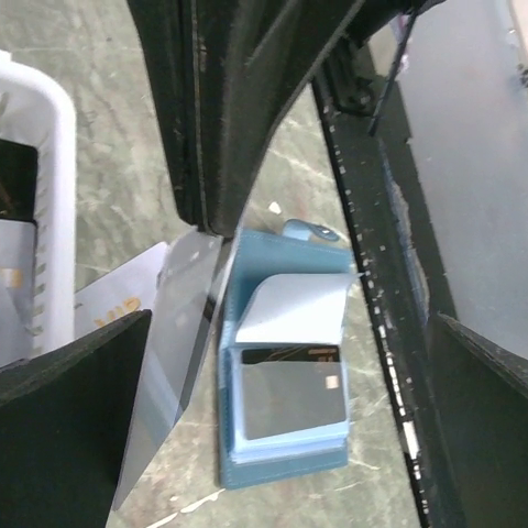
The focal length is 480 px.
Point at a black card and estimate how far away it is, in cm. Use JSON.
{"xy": [290, 374], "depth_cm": 31.2}
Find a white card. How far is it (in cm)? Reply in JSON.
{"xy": [294, 312], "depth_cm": 31.9}
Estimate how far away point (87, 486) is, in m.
0.106
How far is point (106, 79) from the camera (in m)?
0.290
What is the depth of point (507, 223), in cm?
61.2
